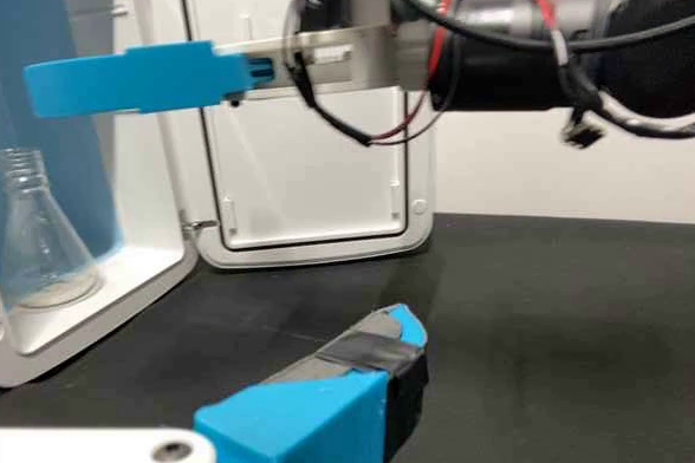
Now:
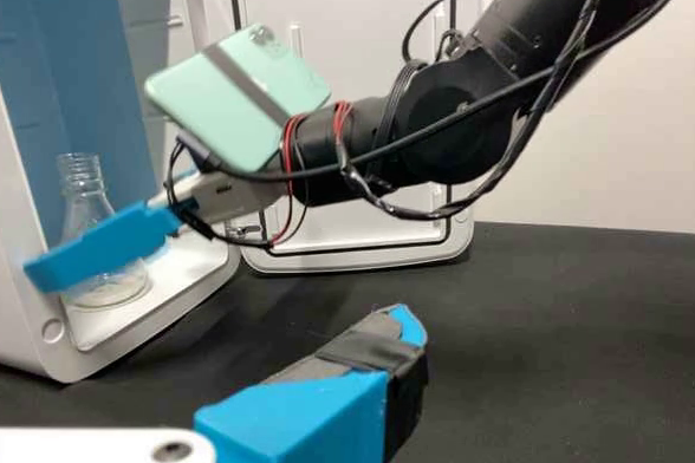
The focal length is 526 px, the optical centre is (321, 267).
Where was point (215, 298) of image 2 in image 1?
[172, 295]
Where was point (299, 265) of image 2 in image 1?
[259, 259]
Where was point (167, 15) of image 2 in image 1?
[111, 4]
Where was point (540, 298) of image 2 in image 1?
[497, 287]
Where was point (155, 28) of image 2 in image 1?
[100, 17]
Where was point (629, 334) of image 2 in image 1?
[581, 322]
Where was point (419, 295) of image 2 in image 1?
[383, 289]
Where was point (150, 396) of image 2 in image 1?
[97, 398]
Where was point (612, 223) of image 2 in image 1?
[570, 212]
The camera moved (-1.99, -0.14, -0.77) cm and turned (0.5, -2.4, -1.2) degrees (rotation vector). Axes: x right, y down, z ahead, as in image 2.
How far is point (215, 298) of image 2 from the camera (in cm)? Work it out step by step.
In image 1: (172, 295)
Lens distortion: small
Without the rotation = (172, 295) rotated by (-0.5, 2.4, 1.2) degrees = (195, 296)
Parallax in x = 195 − 215 = -20 px
Pixels from centre = 195 − 321 = -126 px
Depth = (focal length × move right − pixels from centre × move ahead) / parallax = (526 × (-1.99) − (-126) × (-0.77)) / (-20) = (-1046.74 − 97.02) / (-20) = -1143.76 / (-20) = 57.2 cm
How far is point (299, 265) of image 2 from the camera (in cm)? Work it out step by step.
In image 1: (259, 259)
Lens distortion: small
Without the rotation = (259, 259) rotated by (-0.5, 2.4, 1.2) degrees = (281, 263)
Parallax in x = 281 − 299 = -18 px
Pixels from centre = 281 − 321 = -40 px
Depth = (focal length × move right − pixels from centre × move ahead) / parallax = (526 × (-1.99) − (-40) × (-0.77)) / (-18) = (-1046.74 − 30.8) / (-18) = -1077.54 / (-18) = 59.9 cm
